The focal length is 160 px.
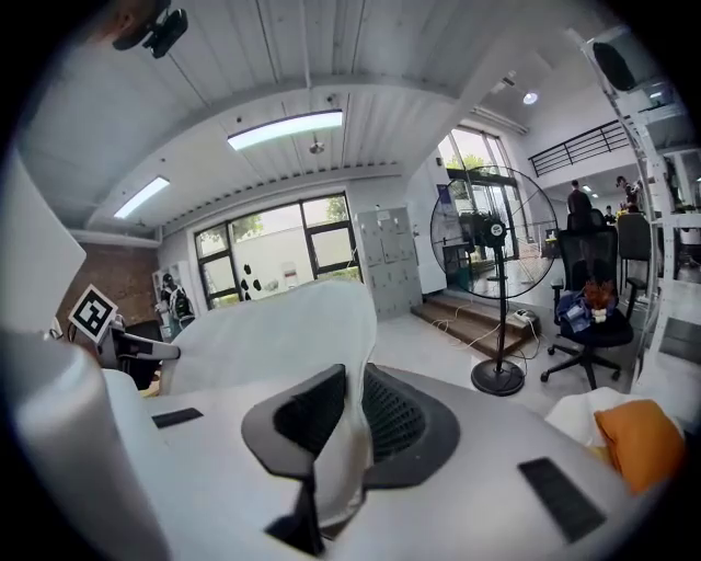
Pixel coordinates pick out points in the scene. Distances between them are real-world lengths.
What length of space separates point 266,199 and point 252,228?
74.8 cm

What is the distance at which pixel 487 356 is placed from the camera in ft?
4.16

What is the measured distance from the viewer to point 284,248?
3448 mm

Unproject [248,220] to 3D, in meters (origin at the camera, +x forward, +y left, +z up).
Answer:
(3.270, 2.421, 1.378)

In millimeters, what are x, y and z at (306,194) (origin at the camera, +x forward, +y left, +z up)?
(3232, 1040, 1855)

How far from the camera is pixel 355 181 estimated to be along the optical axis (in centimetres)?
324.7

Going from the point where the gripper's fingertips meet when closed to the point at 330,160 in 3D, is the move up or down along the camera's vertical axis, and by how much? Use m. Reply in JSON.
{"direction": "up", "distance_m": 2.282}

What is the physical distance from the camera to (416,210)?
11.279 feet

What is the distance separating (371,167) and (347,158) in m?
0.64

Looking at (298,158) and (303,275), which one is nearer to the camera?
(298,158)

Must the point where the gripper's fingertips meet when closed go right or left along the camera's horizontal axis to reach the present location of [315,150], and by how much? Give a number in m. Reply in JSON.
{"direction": "left", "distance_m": 0.496}

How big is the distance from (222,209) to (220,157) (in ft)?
4.75

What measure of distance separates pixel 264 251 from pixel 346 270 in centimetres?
188.6

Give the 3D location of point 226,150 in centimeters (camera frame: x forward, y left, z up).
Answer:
(162.1, 181.4, 184.5)

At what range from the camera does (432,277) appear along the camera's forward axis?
3031 mm

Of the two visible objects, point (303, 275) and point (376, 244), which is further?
point (303, 275)

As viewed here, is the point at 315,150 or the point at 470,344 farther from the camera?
the point at 315,150

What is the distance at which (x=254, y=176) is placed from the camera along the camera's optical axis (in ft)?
8.16

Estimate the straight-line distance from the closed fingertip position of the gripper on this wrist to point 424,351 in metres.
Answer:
1.94

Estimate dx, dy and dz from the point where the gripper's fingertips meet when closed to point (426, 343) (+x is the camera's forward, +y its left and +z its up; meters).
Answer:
(1.768, -0.881, -0.705)

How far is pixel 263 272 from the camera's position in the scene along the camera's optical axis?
3419 mm

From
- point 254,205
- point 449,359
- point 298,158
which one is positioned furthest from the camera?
point 254,205

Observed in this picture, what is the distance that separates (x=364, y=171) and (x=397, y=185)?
2.642ft

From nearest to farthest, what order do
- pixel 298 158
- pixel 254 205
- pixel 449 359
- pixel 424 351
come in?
pixel 449 359 → pixel 424 351 → pixel 298 158 → pixel 254 205

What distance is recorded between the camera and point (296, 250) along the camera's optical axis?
3489 mm

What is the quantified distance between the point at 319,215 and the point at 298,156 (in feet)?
4.38

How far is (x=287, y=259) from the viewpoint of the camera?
3.48 m
